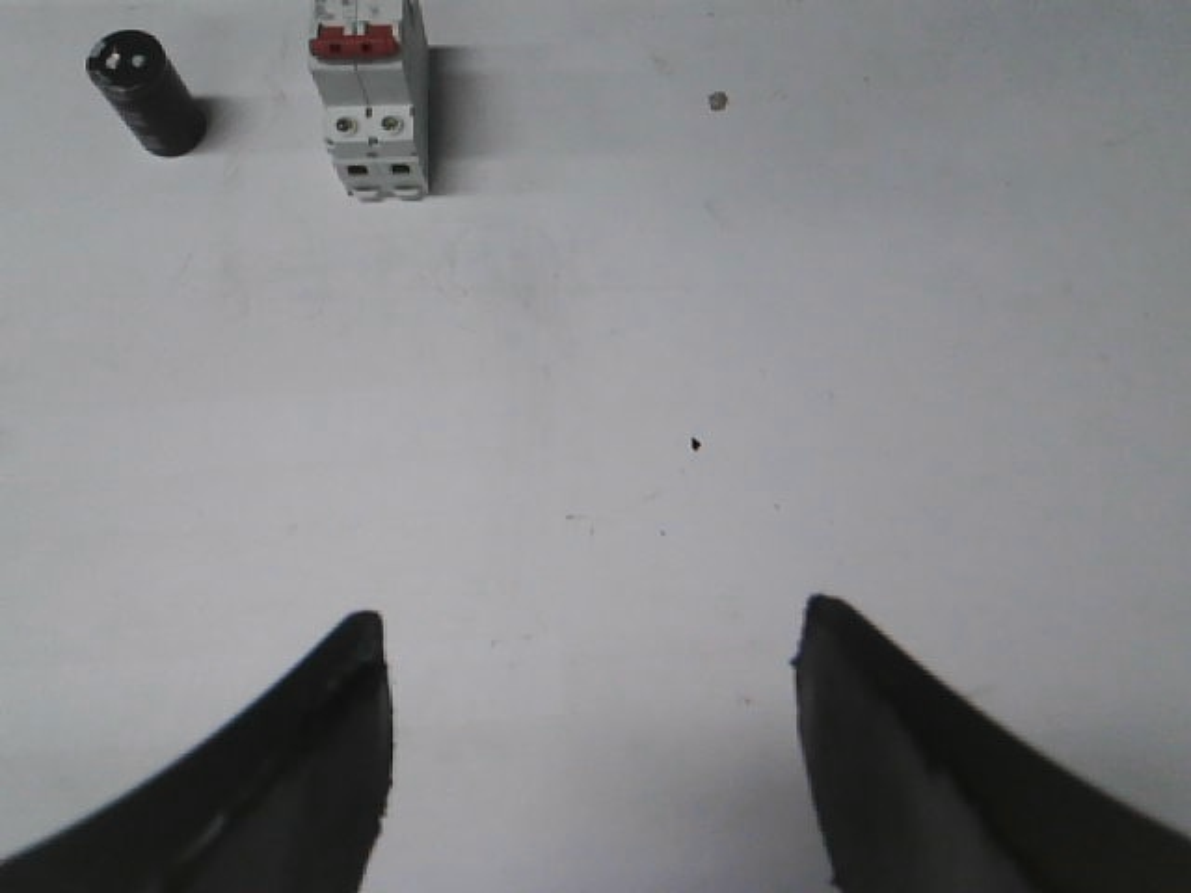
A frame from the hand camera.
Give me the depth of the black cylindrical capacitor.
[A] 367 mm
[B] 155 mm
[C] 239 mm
A
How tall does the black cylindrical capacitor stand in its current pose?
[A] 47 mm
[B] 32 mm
A
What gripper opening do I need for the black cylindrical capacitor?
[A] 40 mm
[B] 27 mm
B
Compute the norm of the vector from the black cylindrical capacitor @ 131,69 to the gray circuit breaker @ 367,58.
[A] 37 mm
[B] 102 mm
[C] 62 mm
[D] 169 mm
B
